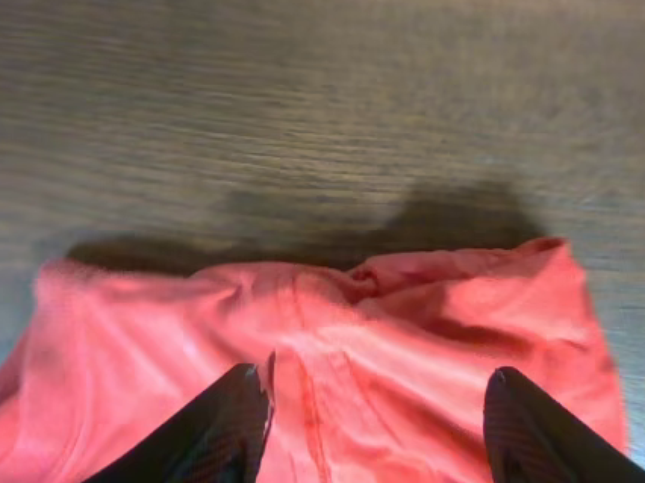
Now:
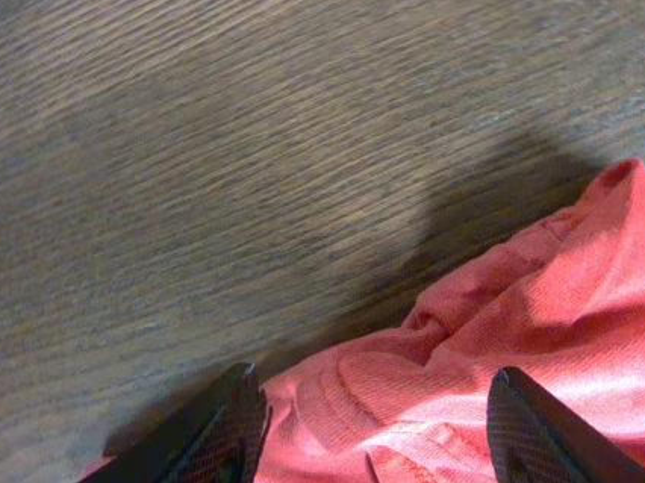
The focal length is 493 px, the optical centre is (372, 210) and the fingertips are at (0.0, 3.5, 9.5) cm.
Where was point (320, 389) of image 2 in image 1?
[274, 287]
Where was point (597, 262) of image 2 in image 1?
[503, 294]
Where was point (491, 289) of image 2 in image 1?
[423, 277]
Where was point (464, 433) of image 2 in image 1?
[353, 366]
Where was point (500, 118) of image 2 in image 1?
[491, 163]
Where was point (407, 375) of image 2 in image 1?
[342, 306]
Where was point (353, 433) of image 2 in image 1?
[282, 327]
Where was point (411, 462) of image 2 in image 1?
[303, 370]
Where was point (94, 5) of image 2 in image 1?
out of view
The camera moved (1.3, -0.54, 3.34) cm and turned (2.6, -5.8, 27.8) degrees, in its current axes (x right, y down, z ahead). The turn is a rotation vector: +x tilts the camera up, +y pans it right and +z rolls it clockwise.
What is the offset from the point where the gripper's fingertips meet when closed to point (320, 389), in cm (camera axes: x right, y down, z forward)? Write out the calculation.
Match in image 1: (274, 287)
Lens distortion: small
Corrected for the turn = (274, 287) rotated by (-2.6, 5.8, -27.8) degrees = (375, 333)
Shift in y = 333 − 389 = -56 px
Pixels from centre = 333 − 210 = 123 px
Depth = (focal length × move down − pixels from centre × move ahead) ÷ shift = (493 × (-0.54) − 123 × 3.34) ÷ (-56) = (-266.22 − 410.82) ÷ (-56) = -677.04 ÷ (-56) = 12.1 cm
Right of the camera = (x − centre x) × depth ÷ focal length = (320 − 372) × 12.1 ÷ 493 = -1.3 cm
Down from the camera = (y − centre y) × depth ÷ focal length = (389 − 210) × 12.1 ÷ 493 = 4.4 cm
From the fingertips = (right, down, depth) − fingertips = (-1.3, 4.4, 12.1) − (0.0, 3.5, 9.5) = (-1.3, 0.9, 2.6) cm
Between the fingers? no
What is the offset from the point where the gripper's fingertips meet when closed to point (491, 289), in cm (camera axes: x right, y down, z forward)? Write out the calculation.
Match in image 1: (423, 277)
Lens distortion: small
Corrected for the turn = (423, 277) rotated by (-2.6, 5.8, -27.8) degrees = (504, 256)
Shift in y = 256 − 289 = -33 px
Pixels from centre = 256 − 210 = 46 px
Depth = (focal length × move down − pixels from centre × move ahead) ÷ shift = (493 × (-0.54) − 46 × 3.34) ÷ (-33) = (-266.22 − 153.64) ÷ (-33) = -419.86 ÷ (-33) = 12.7 cm
Right of the camera = (x − centre x) × depth ÷ focal length = (491 − 372) × 12.7 ÷ 493 = 3.1 cm
Down from the camera = (y − centre y) × depth ÷ focal length = (289 − 210) × 12.7 ÷ 493 = 2.0 cm
From the fingertips = (right, down, depth) − fingertips = (3.1, 2.0, 12.7) − (0.0, 3.5, 9.5) = (3.1, -1.5, 3.2) cm
Between the fingers? no
